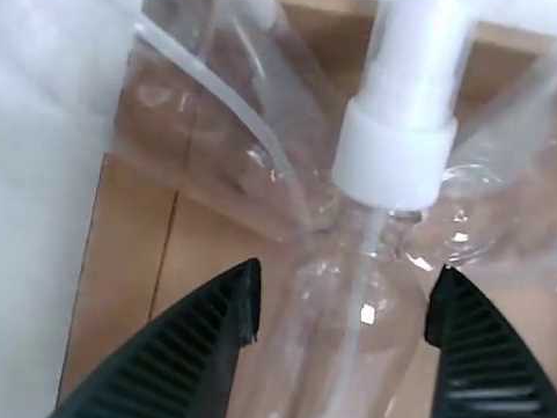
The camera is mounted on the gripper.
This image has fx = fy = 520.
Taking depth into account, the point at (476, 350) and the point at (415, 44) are 6 centimeters apart.
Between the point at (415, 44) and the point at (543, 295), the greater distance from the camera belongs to the point at (543, 295).
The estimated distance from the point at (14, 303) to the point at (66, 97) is 7 centimeters.
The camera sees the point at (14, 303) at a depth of 19 centimeters.
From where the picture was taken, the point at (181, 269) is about 17 centimeters away.
